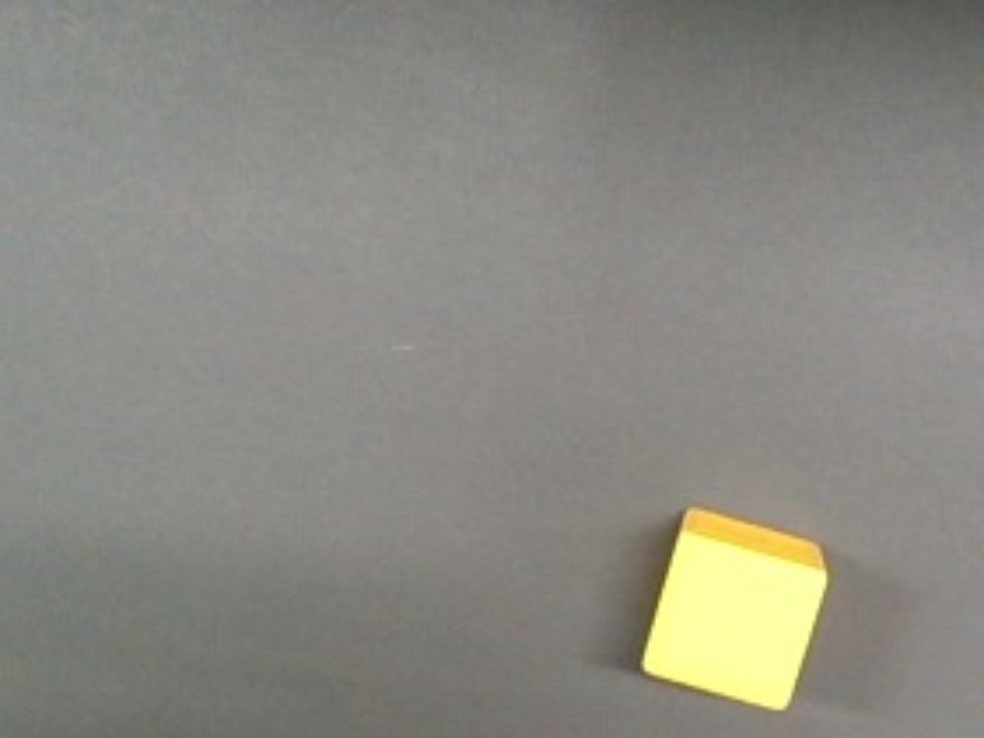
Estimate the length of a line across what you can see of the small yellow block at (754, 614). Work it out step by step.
Real span ~ 5.0 cm
Opposite edges: (663, 588), (811, 631)
Apparent span = sqrt((811 - 663)**2 + (631 - 588)**2) = 154 px
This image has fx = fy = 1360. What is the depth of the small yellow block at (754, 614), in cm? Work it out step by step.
Depth = focal length * real span / apparent span = 1360 * 5.0 / 154 = 44.2 cm
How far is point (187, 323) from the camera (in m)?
0.48
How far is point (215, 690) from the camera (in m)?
0.51
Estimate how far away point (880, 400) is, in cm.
48.0
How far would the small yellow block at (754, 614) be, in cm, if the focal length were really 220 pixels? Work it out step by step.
Depth = focal length * real span / apparent span = 220 * 5.0 / 154 = 7.1 cm
